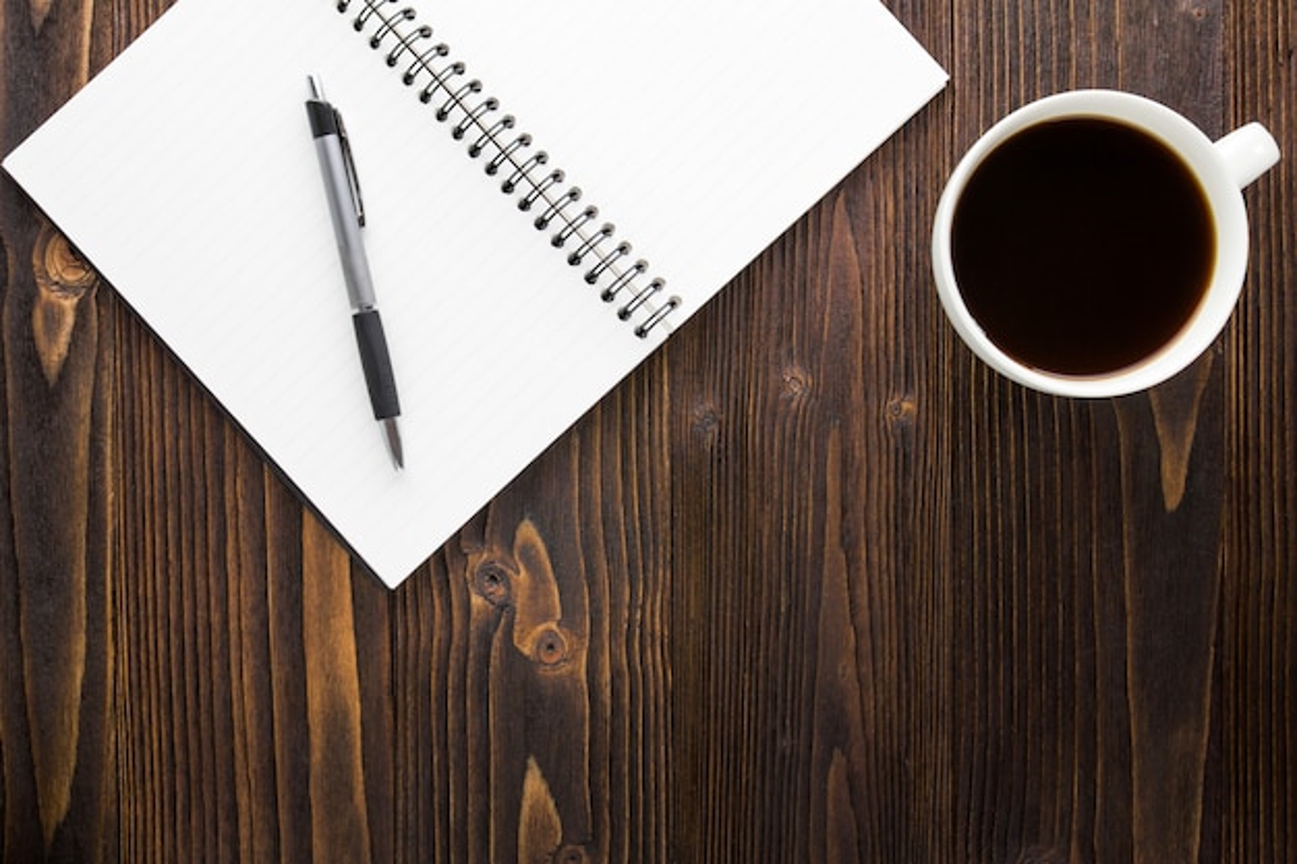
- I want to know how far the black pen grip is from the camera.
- 63.2 cm.
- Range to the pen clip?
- 64.0 cm.
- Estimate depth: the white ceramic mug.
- 59.4 cm.
